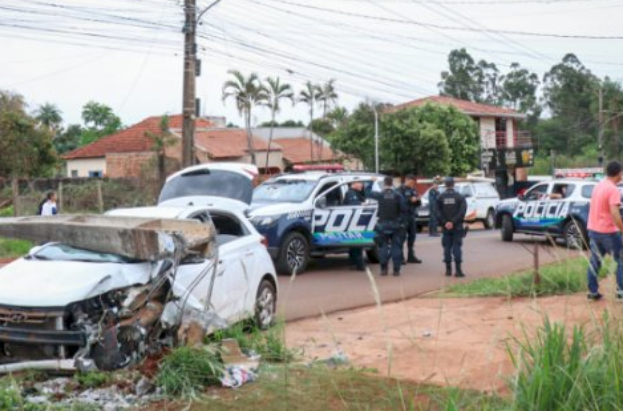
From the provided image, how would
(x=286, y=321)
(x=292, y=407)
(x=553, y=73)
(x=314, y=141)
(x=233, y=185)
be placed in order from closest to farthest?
1. (x=292, y=407)
2. (x=286, y=321)
3. (x=233, y=185)
4. (x=314, y=141)
5. (x=553, y=73)

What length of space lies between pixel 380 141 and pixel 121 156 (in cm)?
1596

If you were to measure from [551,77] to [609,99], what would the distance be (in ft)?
97.5

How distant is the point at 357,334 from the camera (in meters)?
9.18

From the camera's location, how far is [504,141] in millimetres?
61587

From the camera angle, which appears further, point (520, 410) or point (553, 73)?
point (553, 73)

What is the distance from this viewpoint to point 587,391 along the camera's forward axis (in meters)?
3.96

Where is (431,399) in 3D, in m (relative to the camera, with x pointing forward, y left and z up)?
(4.67, -0.70, -1.14)

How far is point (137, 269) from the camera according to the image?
7.23 m

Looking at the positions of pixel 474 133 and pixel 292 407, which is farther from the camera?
pixel 474 133

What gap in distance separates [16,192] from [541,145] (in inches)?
2233

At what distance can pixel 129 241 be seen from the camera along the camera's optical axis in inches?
278

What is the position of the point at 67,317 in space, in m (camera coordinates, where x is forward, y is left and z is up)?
(6.68, 2.13, -0.97)

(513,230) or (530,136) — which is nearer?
(513,230)

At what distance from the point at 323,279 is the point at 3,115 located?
96.0 feet

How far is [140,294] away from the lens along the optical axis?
22.8 ft

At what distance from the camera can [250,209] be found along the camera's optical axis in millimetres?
14570

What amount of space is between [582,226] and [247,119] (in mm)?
28428

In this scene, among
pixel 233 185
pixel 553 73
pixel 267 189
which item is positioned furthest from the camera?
pixel 553 73

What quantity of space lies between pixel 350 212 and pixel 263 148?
36915 mm

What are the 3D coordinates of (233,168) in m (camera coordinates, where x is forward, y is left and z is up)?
(13.50, 1.37, 0.65)

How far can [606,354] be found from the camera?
4.12 m

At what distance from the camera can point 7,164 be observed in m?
38.9
